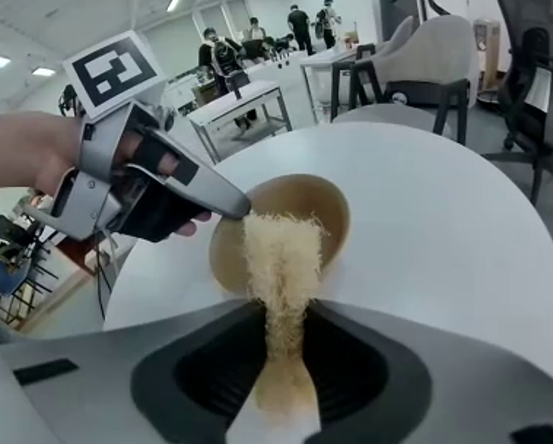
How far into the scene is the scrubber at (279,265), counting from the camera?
101 millimetres
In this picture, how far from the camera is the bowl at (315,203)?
177 millimetres
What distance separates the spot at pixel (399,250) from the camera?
179 millimetres
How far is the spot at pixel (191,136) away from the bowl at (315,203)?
3997 millimetres
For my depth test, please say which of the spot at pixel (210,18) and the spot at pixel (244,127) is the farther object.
The spot at pixel (210,18)
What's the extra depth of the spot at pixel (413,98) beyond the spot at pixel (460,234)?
1323 millimetres
